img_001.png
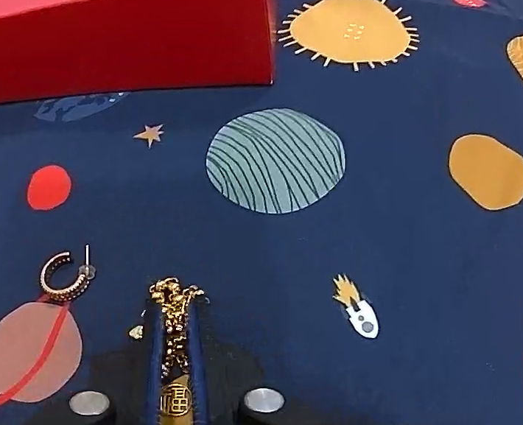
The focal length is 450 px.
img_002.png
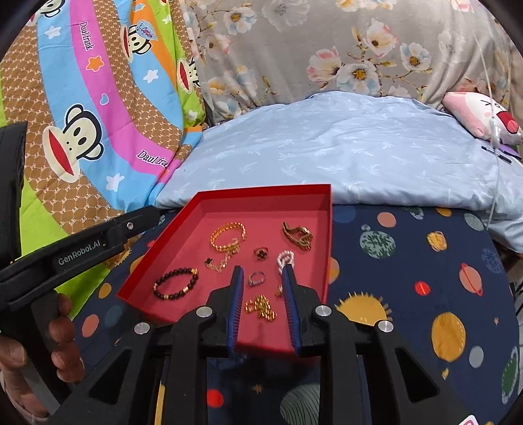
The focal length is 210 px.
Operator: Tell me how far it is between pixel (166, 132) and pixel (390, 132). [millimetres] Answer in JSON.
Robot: {"estimate_mm": 710}
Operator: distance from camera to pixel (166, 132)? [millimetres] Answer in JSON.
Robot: {"estimate_mm": 607}
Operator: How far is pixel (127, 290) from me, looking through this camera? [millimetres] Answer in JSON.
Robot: {"estimate_mm": 217}
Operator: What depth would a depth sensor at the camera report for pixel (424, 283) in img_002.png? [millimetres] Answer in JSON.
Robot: {"estimate_mm": 173}
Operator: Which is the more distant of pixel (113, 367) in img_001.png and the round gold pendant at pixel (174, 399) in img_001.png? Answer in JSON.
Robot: {"estimate": "round gold pendant at pixel (174, 399) in img_001.png"}
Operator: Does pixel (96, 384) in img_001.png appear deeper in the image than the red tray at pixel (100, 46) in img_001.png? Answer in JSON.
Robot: {"estimate": false}
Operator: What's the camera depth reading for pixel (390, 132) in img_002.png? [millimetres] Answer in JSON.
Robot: {"estimate_mm": 494}
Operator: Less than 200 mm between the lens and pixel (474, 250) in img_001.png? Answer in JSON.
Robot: {"estimate": true}
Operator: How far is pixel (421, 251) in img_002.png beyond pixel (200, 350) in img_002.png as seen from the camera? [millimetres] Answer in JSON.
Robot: {"estimate_mm": 150}
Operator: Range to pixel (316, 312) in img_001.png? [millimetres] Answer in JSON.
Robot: {"estimate_mm": 128}
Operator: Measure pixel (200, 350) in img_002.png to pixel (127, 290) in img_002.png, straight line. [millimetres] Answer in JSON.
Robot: {"estimate_mm": 227}
